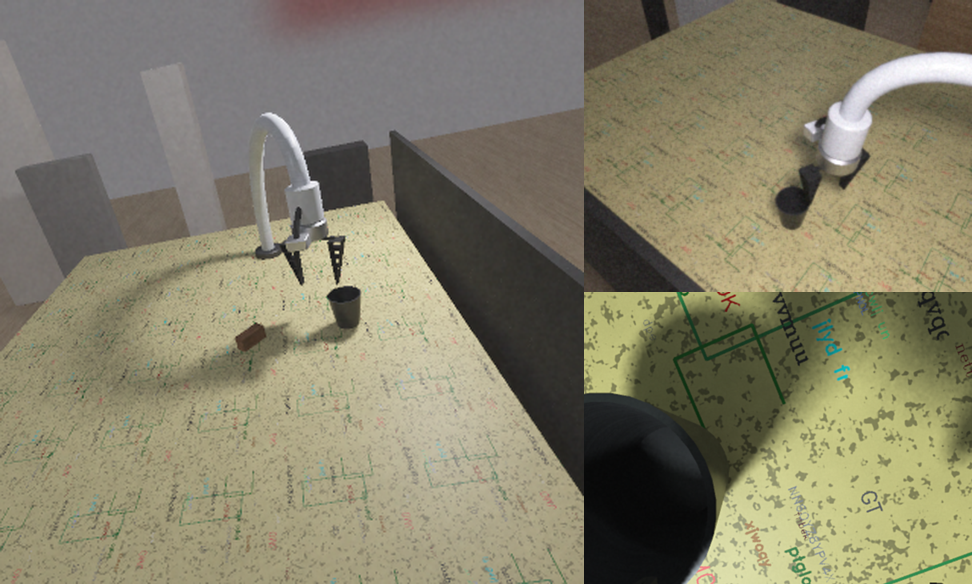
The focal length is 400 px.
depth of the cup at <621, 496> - 19.8 centimeters
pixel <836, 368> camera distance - 20.1 centimeters
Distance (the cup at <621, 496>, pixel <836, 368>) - 12.4 centimeters
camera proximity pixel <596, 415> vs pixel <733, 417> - pixel <596, 415>
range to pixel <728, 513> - 21.1 centimeters
